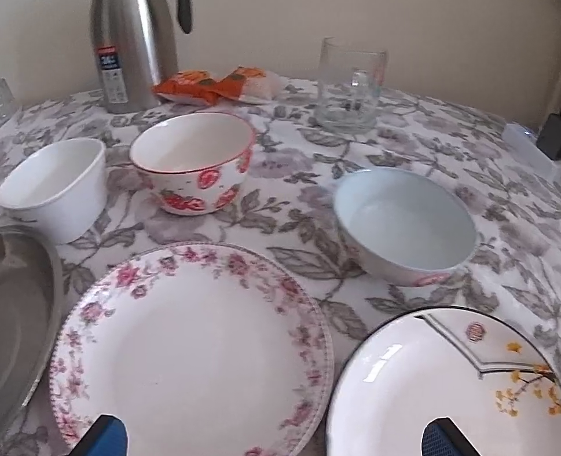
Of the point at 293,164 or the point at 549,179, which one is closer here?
the point at 293,164

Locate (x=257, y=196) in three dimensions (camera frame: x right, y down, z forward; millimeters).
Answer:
(-21, -31, 344)

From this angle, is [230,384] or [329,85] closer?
[230,384]

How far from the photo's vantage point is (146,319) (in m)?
0.237

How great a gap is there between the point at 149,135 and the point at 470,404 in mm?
359

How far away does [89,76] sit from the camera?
609mm

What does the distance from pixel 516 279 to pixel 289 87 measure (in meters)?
0.440

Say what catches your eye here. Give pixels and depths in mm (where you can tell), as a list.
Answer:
- square white bowl [56,188]
- steel thermos jug [135,29]: 428 mm
- strawberry bowl [195,160]: 376 mm
- glass mug [348,85]
- pale blue bowl [404,225]: 291 mm
- pink-flowered plate [195,369]: 211 mm

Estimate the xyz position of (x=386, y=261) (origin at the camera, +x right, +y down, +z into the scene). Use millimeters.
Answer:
(68, 19, 220)

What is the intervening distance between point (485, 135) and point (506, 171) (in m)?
0.103

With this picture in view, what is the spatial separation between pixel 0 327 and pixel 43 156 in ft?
0.612

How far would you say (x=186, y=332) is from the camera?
0.758 feet

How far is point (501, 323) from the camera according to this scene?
0.713ft

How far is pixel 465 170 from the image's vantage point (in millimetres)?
407

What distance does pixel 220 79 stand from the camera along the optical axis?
19.64 inches

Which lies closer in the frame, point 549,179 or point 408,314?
point 408,314

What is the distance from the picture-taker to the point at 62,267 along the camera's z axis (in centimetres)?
27.8

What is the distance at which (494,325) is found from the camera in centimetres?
21.8
